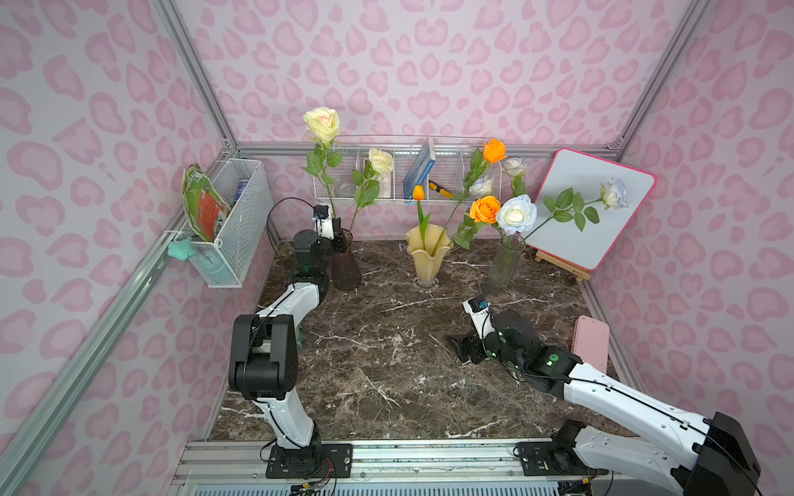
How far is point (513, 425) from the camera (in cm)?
80.1
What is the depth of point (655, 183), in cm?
86.3
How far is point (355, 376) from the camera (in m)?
0.889
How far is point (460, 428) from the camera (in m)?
0.800
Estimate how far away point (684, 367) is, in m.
0.787
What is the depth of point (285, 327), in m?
0.504
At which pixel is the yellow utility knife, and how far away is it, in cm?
(435, 186), 99.9 cm
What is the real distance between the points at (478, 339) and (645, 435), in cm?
31.6
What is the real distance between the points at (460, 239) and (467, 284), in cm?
27.8
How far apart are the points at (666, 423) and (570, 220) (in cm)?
55.7
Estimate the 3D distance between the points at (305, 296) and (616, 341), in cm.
97.3
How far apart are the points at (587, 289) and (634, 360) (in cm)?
26.1
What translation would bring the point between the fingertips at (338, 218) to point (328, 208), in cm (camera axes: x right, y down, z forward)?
0.2, -0.8, -12.0
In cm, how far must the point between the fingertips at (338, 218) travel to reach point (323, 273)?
22.0
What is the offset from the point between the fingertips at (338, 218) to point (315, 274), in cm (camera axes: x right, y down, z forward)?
-2.1, 15.8, -15.1
